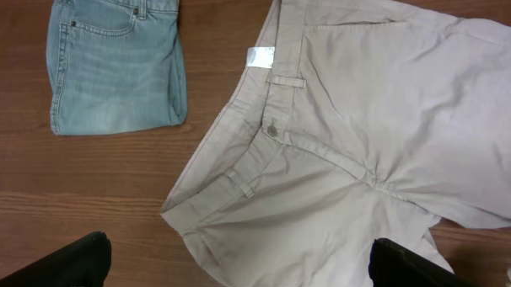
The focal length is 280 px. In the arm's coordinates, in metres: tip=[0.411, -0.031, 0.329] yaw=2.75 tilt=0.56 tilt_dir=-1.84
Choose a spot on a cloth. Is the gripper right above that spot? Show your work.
Cloth: pixel (354, 149)
Spot straight below the gripper: (257, 194)
Offset right in the image ~ 0.150 m
Offset up in the image ~ 0.072 m
Image right, in the arm's axes = (cos(yaw), sin(yaw)) = (cos(2.75), sin(2.75)) = (-0.924, 0.382)
Image up, in the arm's axes = (-sin(yaw), cos(yaw)) = (-0.382, -0.924)
Move = offset right * image right + offset up * image up = 0.150 * (-0.924, 0.382) + 0.072 * (-0.382, -0.924) = (-0.166, -0.009) m
New position = tip + move = (0.411, -0.031) + (-0.166, -0.009) = (0.245, -0.040) m
Distance to move = sqrt((-0.166)**2 + (-0.009)**2) = 0.166 m
Lined up (within 0.02 m)? 0.166 >= 0.02, so no
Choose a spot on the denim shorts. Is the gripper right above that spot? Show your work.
Denim shorts: pixel (116, 67)
Spot straight below the gripper: (257, 194)
Offset right in the image ~ -0.228 m
Offset up in the image ~ 0.202 m
Image right, in the arm's axes = (cos(yaw), sin(yaw)) = (cos(2.75), sin(2.75)) = (-0.924, 0.382)
Image up, in the arm's axes = (-sin(yaw), cos(yaw)) = (-0.382, -0.924)
Move = offset right * image right + offset up * image up = -0.228 * (-0.924, 0.382) + 0.202 * (-0.382, -0.924) = (0.134, -0.274) m
New position = tip + move = (0.411, -0.031) + (0.134, -0.274) = (0.545, -0.305) m
Distance to move = sqrt(0.134**2 + (-0.274)**2) = 0.305 m
Lined up (within 0.02 m)? 0.305 >= 0.02, so no
